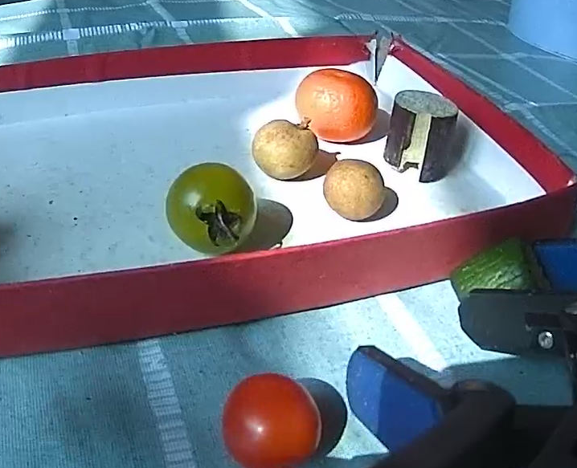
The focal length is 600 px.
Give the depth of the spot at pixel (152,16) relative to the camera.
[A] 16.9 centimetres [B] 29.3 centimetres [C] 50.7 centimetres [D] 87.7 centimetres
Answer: [C] 50.7 centimetres
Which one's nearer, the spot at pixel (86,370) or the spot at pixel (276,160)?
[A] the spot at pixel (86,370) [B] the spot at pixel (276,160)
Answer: [A] the spot at pixel (86,370)
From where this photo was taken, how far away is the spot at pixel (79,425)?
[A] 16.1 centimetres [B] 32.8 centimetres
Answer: [A] 16.1 centimetres
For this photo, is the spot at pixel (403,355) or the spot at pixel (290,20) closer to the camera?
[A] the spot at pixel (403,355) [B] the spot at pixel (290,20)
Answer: [A] the spot at pixel (403,355)
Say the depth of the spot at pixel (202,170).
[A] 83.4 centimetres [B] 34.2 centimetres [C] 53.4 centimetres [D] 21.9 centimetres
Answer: [D] 21.9 centimetres
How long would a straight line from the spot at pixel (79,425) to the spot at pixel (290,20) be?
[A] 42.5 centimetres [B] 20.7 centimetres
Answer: [A] 42.5 centimetres
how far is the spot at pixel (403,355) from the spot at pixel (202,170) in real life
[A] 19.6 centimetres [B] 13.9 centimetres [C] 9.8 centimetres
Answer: [C] 9.8 centimetres
